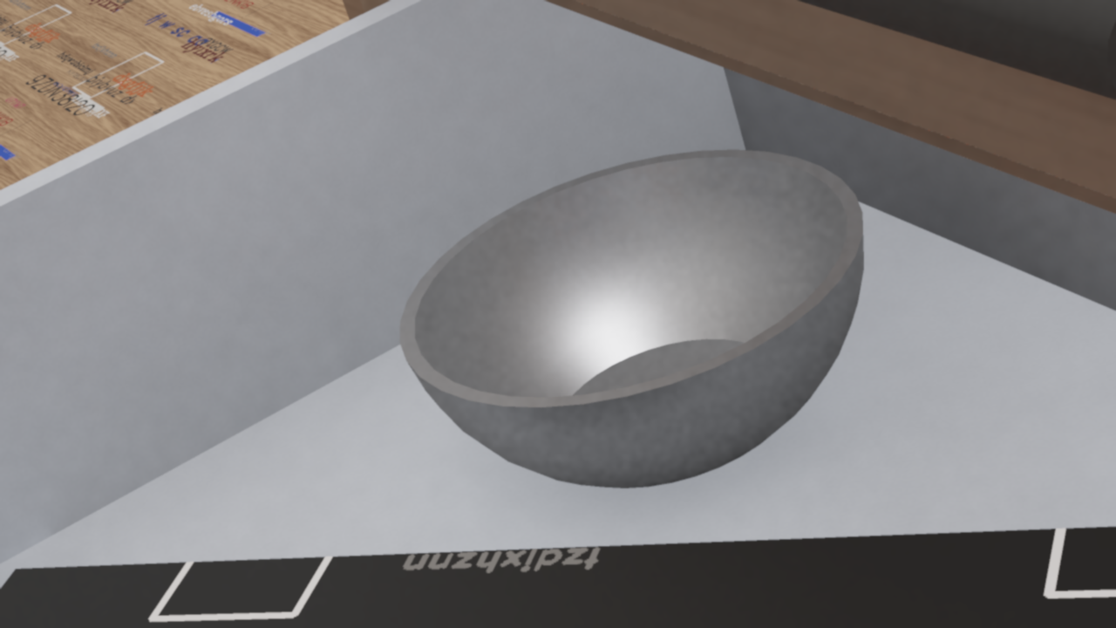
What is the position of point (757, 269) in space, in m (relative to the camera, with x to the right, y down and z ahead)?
(0.040, -0.009, 0.440)

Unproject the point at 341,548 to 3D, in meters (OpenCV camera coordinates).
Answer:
(-0.042, 0.045, 0.423)

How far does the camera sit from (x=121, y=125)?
1291mm

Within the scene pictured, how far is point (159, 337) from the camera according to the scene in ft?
1.50

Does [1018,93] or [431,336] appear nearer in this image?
[1018,93]

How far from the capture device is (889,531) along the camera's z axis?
0.38 meters

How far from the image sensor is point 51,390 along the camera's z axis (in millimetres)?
449

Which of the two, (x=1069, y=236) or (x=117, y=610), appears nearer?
(x=117, y=610)

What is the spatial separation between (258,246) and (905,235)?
5.42 inches

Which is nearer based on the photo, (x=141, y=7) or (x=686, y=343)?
(x=686, y=343)

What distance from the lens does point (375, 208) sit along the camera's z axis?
474 mm

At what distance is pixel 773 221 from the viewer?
0.44m

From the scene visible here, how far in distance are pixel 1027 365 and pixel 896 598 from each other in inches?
4.74

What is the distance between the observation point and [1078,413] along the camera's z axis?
1.288ft

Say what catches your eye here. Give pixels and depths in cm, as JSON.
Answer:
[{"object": "bowl", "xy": [643, 314], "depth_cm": 44.9}]

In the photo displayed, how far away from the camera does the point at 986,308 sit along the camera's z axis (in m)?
0.43

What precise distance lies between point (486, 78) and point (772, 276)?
0.08m

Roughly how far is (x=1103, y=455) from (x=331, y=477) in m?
0.16
